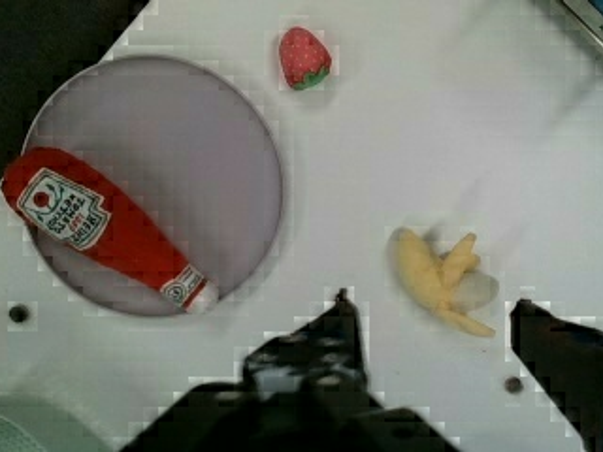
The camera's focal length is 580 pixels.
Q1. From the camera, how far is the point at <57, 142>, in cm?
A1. Its depth is about 57.5 centimetres.

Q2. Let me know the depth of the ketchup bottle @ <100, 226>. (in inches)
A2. Around 20.5 inches.

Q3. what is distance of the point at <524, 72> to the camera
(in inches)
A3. 22.5 inches or so.

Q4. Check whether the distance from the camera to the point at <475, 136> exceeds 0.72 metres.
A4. Nope.

